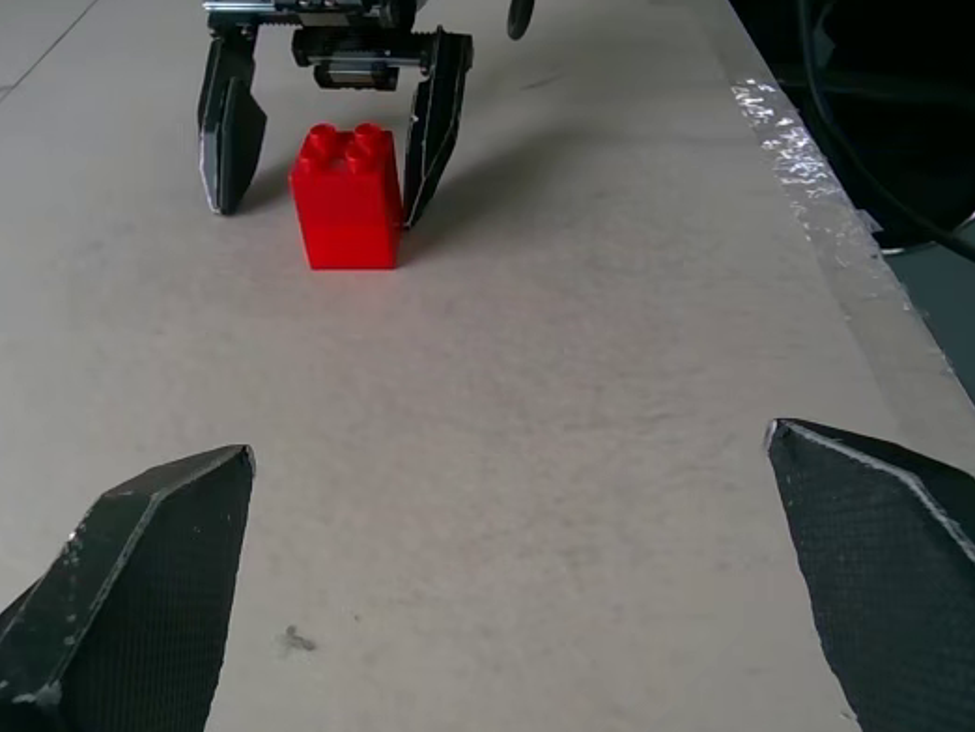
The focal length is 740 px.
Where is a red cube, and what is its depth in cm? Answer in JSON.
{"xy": [346, 174], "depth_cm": 23.5}
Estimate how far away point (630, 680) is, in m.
0.155
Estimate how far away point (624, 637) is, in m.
0.161
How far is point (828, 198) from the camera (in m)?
0.261
